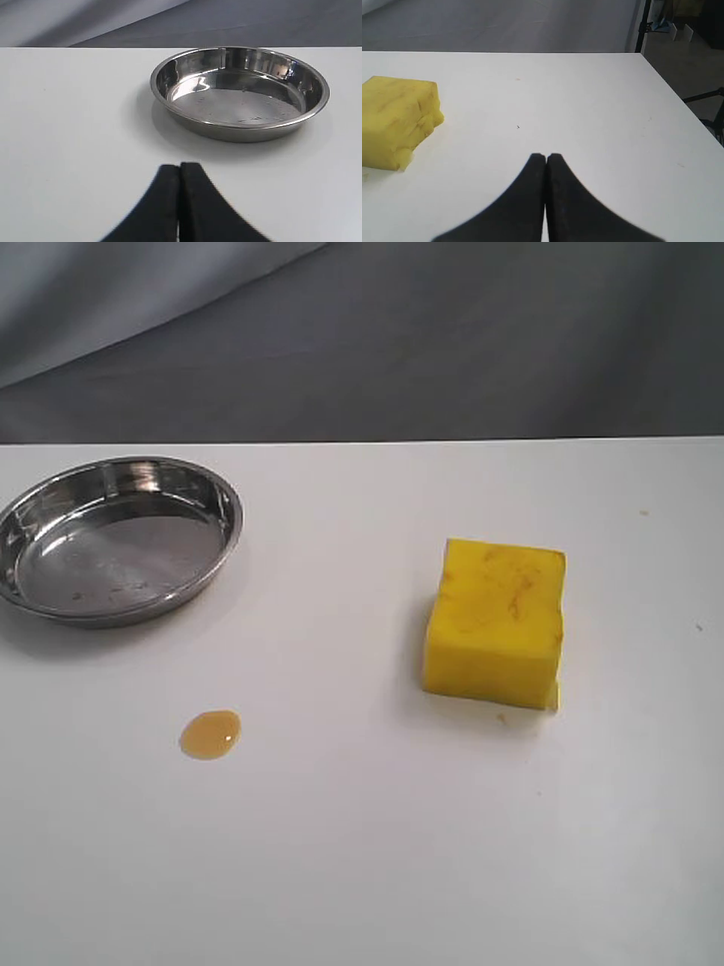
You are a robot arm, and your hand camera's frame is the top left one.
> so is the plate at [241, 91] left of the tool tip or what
No.
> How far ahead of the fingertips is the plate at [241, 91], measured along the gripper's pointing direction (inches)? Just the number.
16.8
